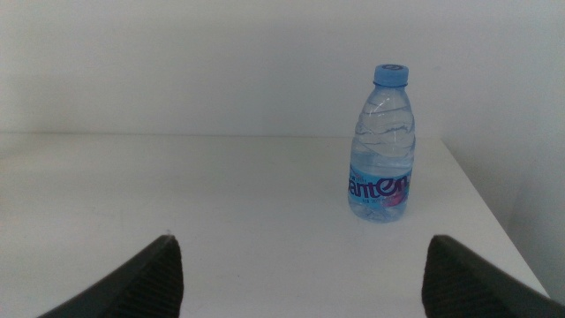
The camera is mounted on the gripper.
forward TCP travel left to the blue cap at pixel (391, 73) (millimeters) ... 283
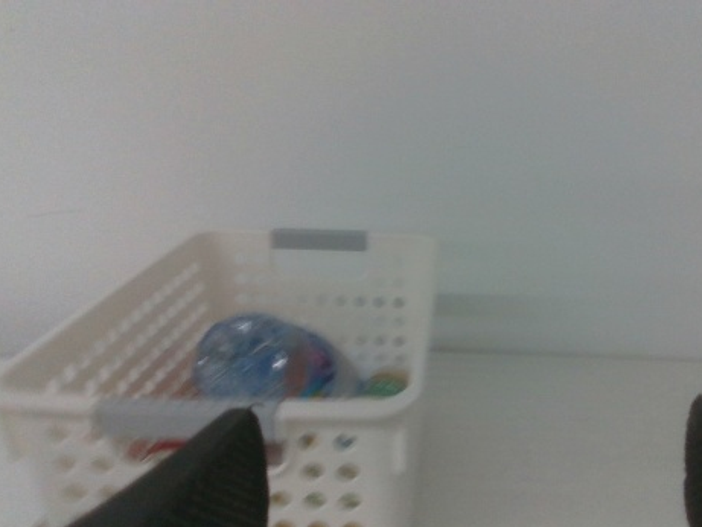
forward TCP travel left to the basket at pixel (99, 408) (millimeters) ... 126
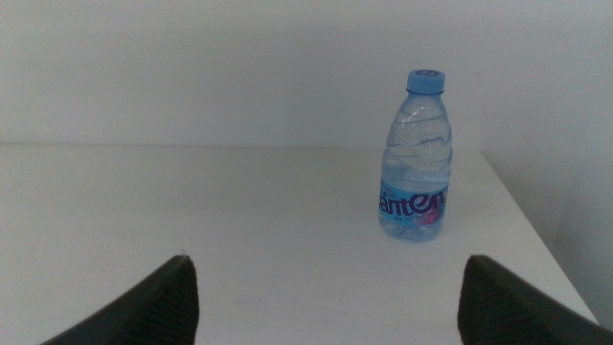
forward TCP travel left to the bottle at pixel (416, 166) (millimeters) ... 283
